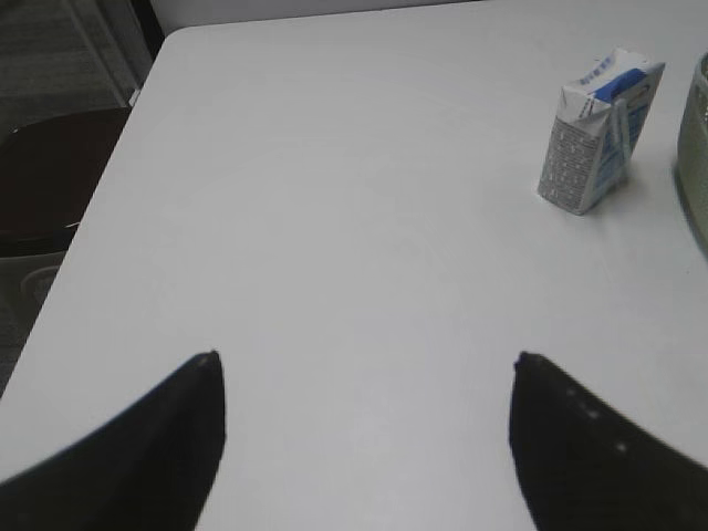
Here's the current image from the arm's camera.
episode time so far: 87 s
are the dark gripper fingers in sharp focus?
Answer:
No, the dark gripper fingers at the bottom look blurry.
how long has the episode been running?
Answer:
The episode has been running for 87 s.
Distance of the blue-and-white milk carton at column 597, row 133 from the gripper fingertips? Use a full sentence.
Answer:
The blue-and-white milk carton at column 597, row 133 sits 30.2 cm from the gripper's fingertips.
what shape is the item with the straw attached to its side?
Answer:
It's a rectangular box shape, taller than it is wide.
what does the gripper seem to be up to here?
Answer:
Possibly approaching a drink carton
